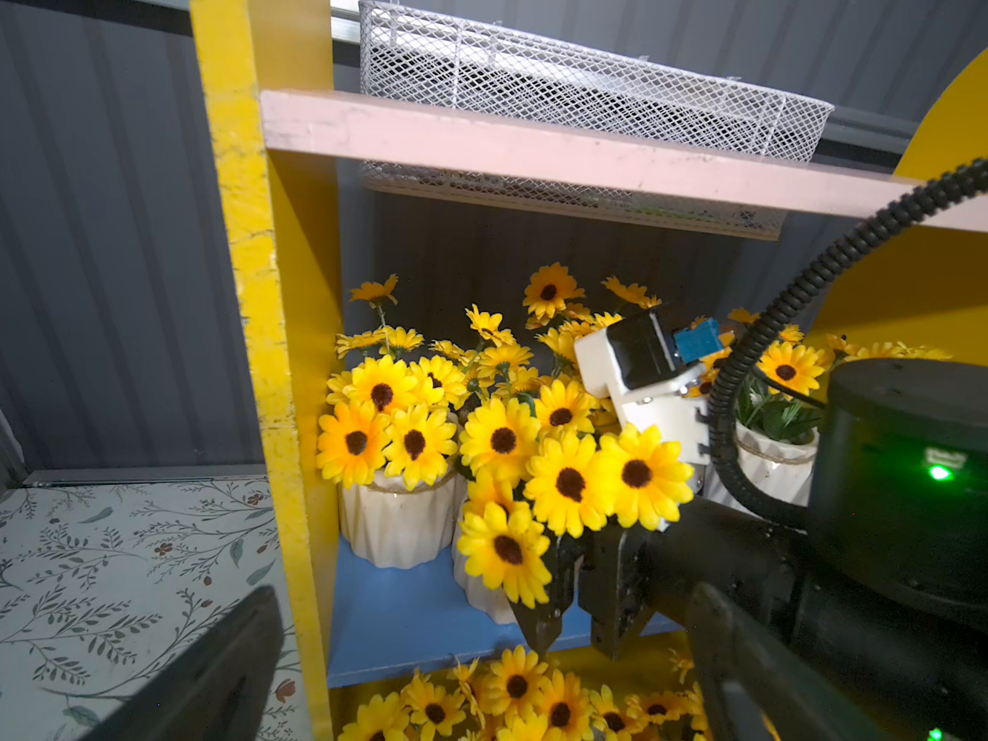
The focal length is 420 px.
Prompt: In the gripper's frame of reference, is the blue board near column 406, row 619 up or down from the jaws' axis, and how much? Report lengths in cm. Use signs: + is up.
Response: -16.3

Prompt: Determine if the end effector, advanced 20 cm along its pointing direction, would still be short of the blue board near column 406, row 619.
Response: no

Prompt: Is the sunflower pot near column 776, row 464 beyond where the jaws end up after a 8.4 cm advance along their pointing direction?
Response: yes

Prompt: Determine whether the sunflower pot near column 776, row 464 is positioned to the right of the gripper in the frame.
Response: yes

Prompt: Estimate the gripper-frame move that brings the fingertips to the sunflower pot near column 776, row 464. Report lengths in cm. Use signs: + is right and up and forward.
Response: 24.0, -12.9, 20.7

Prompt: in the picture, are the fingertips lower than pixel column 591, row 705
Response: no

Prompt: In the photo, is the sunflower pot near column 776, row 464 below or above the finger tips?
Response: above

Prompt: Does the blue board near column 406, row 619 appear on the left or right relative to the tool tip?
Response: left

